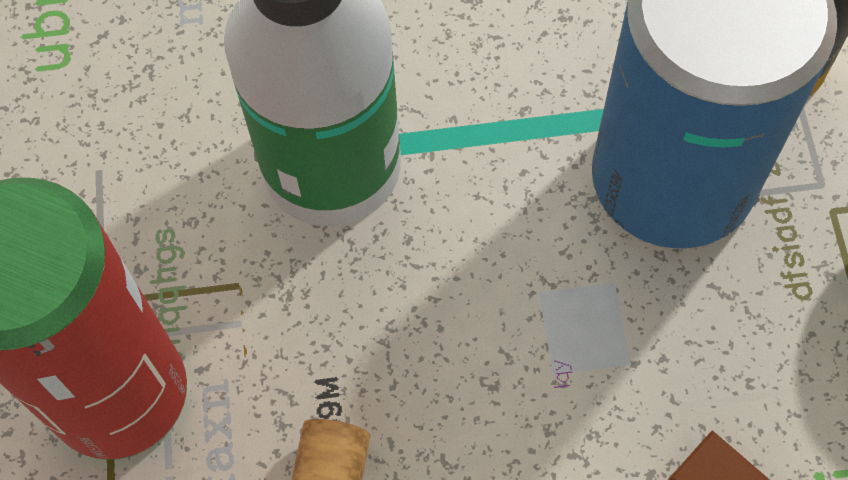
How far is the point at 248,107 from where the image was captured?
44.3 centimetres

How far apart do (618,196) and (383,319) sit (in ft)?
0.332

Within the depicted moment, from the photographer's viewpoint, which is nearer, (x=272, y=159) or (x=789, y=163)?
(x=272, y=159)

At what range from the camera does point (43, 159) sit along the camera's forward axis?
526 mm

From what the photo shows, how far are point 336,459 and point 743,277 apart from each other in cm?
17.4

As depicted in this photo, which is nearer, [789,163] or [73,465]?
[73,465]

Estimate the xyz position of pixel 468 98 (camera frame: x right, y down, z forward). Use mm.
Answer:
(18, -59, 534)

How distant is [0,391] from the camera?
0.487 m

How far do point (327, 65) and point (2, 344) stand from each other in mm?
135

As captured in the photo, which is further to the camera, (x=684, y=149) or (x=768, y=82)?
(x=684, y=149)

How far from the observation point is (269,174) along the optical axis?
0.489 meters

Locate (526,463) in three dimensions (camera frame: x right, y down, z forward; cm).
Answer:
(3.8, 8.2, 47.3)

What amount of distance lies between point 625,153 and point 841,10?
0.096 meters

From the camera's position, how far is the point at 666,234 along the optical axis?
49.0 centimetres

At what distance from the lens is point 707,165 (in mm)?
435

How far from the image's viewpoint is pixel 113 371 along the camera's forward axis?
40.3 cm

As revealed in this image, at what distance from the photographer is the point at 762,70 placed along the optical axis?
39.6 centimetres
